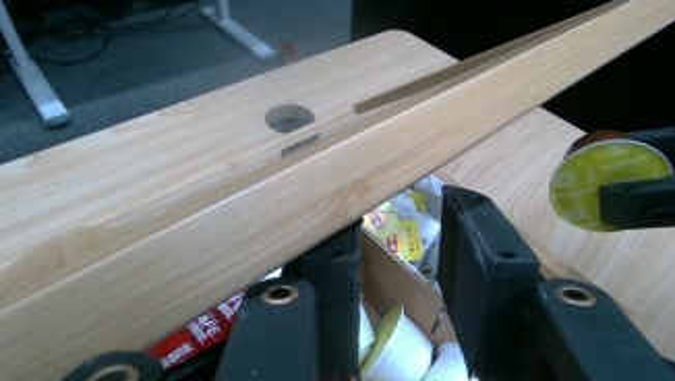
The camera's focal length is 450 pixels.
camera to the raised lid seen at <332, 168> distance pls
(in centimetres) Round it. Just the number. 8
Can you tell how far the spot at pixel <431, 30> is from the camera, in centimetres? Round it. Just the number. 129
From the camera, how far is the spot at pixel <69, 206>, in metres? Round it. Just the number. 0.36
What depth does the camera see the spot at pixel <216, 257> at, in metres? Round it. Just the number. 0.07
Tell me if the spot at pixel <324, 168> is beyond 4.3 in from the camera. no
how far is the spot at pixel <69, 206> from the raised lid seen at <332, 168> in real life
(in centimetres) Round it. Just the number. 35
